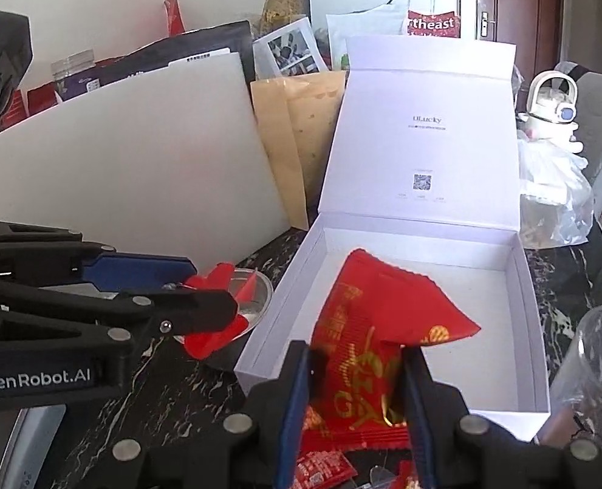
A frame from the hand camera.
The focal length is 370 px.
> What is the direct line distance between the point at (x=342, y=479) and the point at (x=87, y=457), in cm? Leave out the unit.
22.4
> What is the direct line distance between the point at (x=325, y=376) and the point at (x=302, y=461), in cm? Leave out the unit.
15.8
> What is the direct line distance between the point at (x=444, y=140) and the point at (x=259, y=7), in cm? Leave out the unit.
76.9
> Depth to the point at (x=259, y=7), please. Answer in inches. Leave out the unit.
34.5
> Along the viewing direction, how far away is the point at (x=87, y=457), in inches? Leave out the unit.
9.9
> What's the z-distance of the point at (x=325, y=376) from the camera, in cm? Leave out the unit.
10.9
